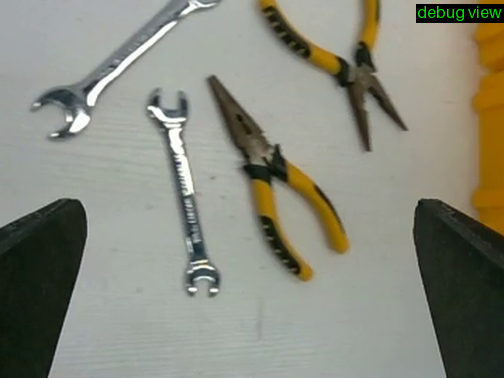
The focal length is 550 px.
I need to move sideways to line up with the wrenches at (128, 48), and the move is 9.3 centimeters left.
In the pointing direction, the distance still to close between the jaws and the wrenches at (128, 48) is 21.7 centimeters.
